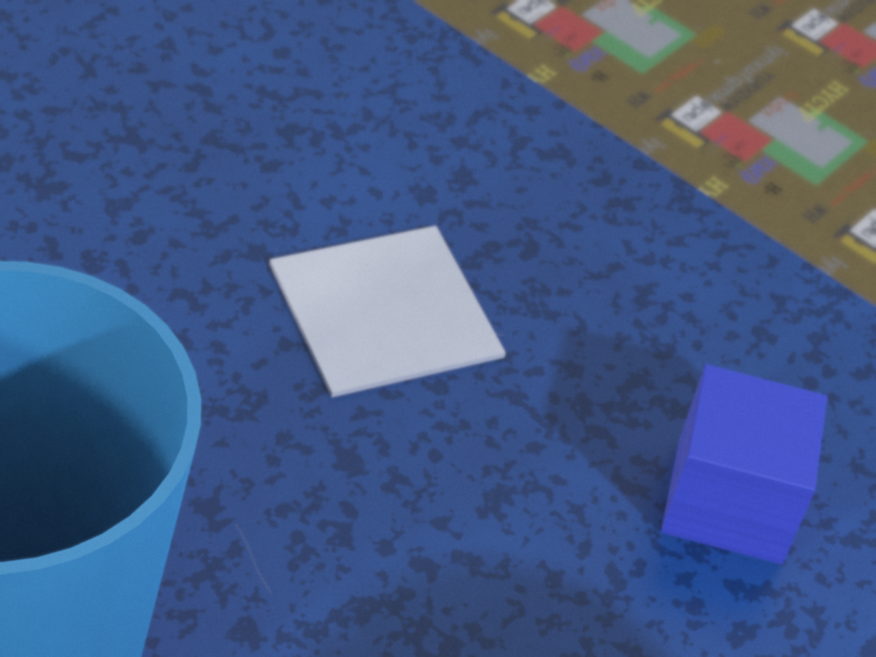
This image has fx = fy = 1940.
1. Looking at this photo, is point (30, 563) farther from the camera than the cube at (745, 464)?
no
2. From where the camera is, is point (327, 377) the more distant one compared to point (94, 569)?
yes
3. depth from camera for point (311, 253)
roughly 60.8 cm
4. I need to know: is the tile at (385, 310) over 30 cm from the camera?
yes
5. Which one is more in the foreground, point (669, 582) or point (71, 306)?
point (71, 306)
